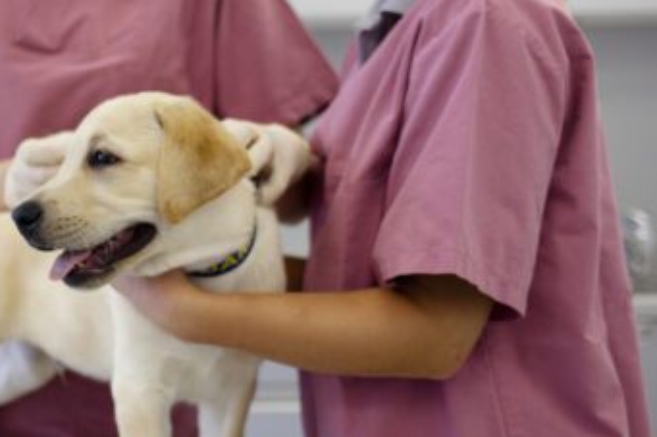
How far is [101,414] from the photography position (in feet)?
4.59

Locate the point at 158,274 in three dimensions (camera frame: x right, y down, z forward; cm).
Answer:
(-15, 5, 100)

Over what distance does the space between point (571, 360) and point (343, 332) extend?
0.20 meters

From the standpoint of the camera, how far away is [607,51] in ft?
10.7

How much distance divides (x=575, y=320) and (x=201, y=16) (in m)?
0.64

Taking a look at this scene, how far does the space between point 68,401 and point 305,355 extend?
54 cm

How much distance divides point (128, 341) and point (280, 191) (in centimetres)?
21

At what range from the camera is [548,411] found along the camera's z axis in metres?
0.99

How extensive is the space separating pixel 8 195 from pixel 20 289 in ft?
0.55

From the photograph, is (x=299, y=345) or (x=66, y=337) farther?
(x=66, y=337)

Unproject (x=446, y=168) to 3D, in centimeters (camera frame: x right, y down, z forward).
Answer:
(10, -4, 93)

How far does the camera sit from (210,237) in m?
1.01

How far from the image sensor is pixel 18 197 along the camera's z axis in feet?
3.50

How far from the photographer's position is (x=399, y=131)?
101 centimetres

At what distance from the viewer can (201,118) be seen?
988 mm

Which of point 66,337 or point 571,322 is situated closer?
point 571,322

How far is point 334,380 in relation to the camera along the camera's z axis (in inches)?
42.9

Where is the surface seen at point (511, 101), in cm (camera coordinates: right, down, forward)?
(15, -10, 93)

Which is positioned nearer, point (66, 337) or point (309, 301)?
point (309, 301)

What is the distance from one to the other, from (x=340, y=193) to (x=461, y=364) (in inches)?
7.9

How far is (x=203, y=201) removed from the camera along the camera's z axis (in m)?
0.97
